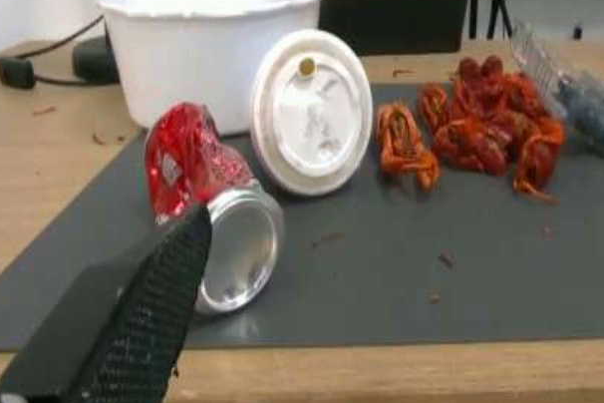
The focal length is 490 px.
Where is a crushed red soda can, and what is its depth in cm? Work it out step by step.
Pixel: (194, 169)
Edges: (170, 109), (255, 295)
Size in pixels = √((255 − 170)² + (295 − 109)²) = 205 px
True size ≈ 12.6 cm
Depth = focal length × true size ÷ size in pixels = 490 × 12.6 ÷ 205 = 30.1 cm
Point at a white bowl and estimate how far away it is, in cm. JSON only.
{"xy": [190, 41], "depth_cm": 40.9}
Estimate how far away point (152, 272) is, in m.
0.090
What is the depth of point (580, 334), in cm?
24.3
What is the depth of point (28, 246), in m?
0.311
